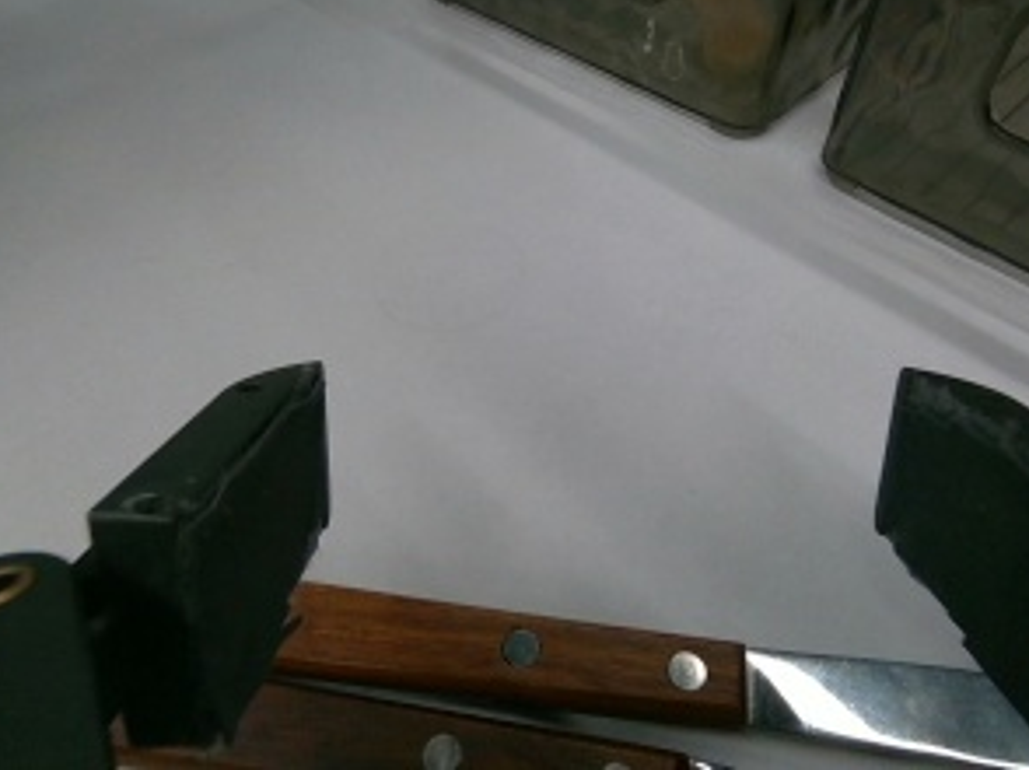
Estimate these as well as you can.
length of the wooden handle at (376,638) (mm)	73
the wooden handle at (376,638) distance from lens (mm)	125
